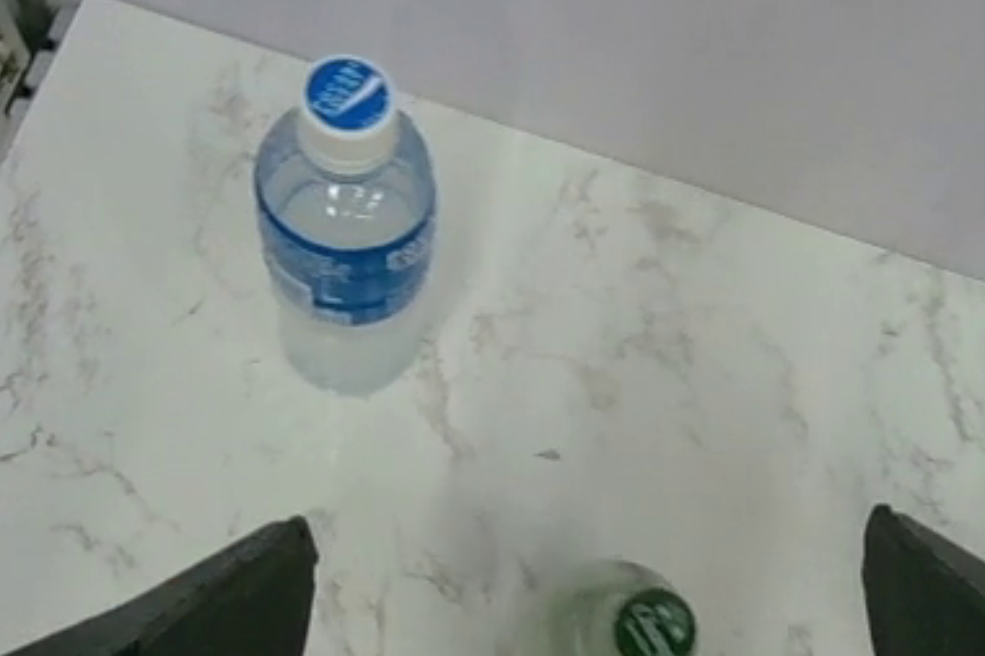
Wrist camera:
Fingertips to the Pocari bottle located at 340,177, what's the distance (cm)? Leave out the unit.
20.5
